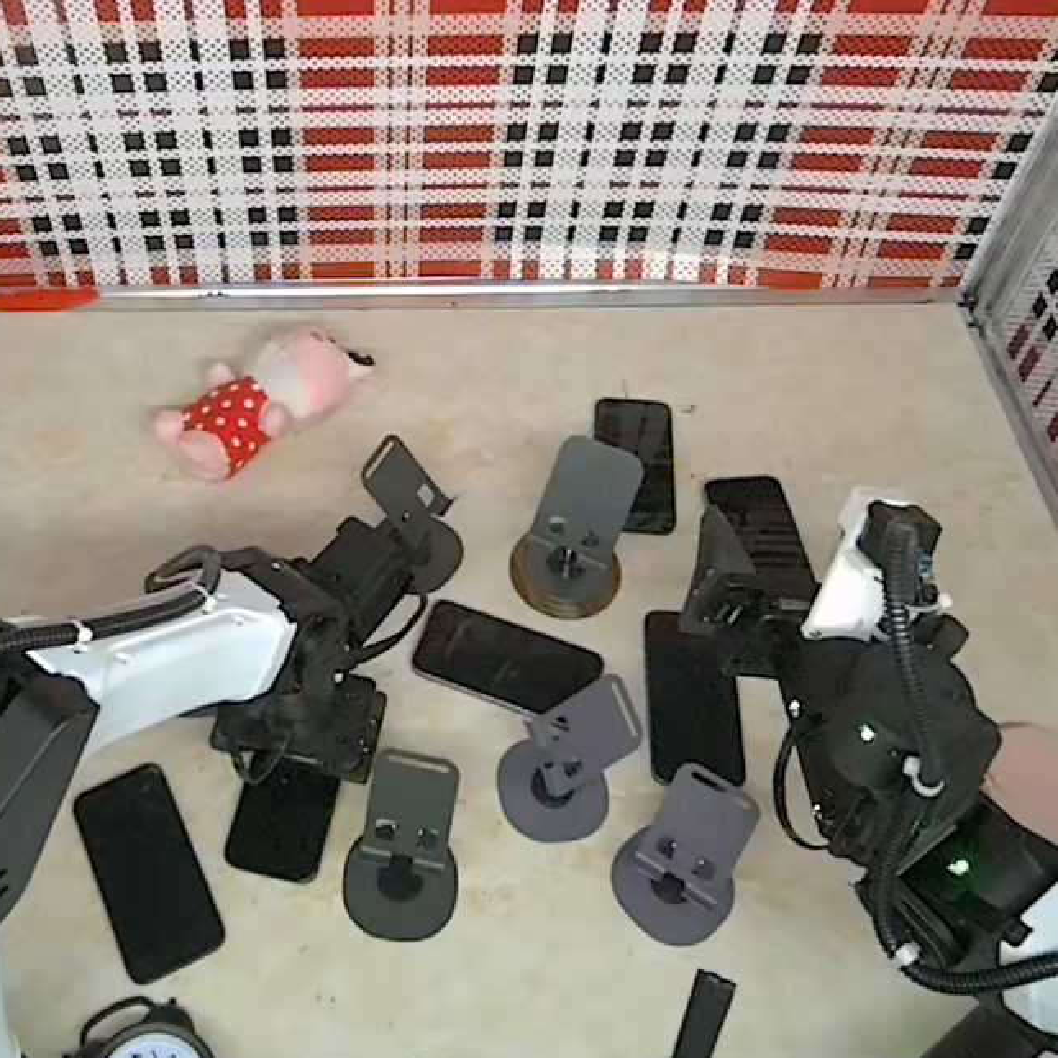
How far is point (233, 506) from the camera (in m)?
1.072
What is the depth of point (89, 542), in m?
1.060
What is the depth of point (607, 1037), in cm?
79.3
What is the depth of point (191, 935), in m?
0.834
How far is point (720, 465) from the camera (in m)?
1.096
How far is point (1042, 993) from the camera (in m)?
0.551
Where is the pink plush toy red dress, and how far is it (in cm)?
(287, 378), 106.9 cm
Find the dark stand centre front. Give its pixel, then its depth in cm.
(399, 883), 85.9 cm
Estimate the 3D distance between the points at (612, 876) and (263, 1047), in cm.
27.0
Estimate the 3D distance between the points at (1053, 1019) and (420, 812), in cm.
37.6
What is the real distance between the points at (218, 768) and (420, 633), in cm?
19.2
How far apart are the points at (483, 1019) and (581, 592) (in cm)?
34.7
